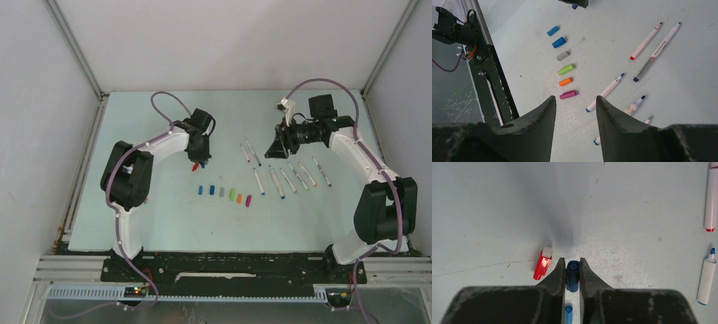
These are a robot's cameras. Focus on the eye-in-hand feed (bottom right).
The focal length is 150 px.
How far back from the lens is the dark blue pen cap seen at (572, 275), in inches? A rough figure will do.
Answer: 5 inches
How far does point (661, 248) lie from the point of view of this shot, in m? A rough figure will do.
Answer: 0.18 meters
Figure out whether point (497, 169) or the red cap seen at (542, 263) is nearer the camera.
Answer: Point (497, 169)
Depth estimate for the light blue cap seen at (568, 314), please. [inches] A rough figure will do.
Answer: 8 inches
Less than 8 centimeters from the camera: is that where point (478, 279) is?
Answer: No
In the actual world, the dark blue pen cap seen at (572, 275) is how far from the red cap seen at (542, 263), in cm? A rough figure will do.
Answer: 4 centimeters
